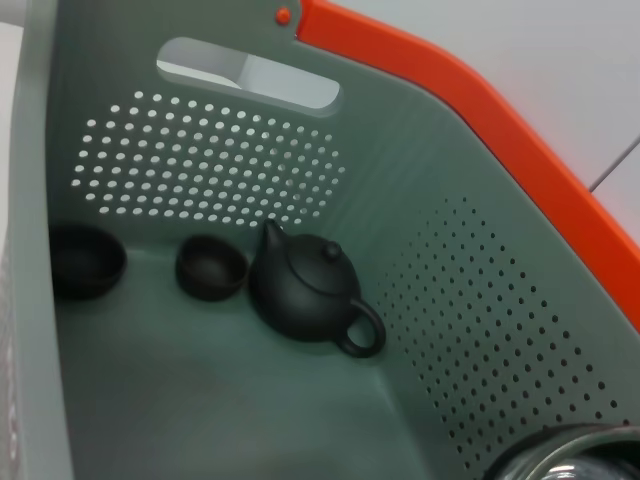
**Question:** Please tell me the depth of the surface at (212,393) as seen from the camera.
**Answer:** It's about 35.2 cm away.

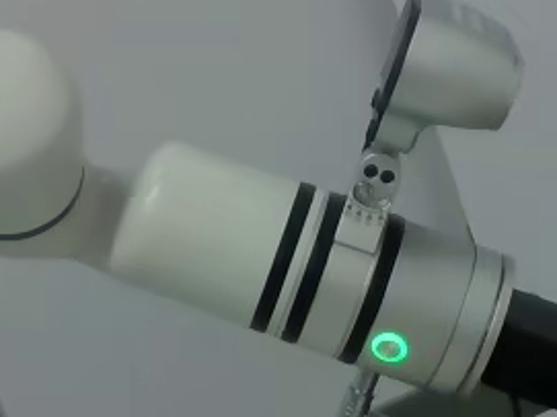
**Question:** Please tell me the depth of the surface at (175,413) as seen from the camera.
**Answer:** It's about 84.1 cm away.

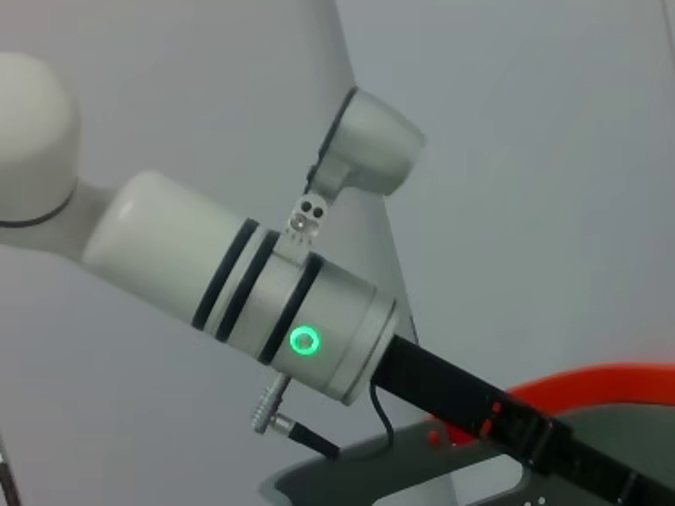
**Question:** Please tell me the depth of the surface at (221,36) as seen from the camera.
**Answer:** It's about 89.5 cm away.

